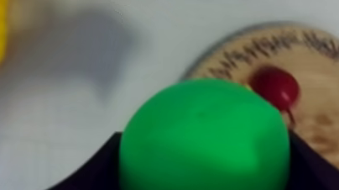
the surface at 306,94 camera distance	0.385 m
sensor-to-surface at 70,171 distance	0.372 m
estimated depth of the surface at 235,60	0.361 m
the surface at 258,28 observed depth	0.378 m
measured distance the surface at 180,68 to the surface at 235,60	0.063 m
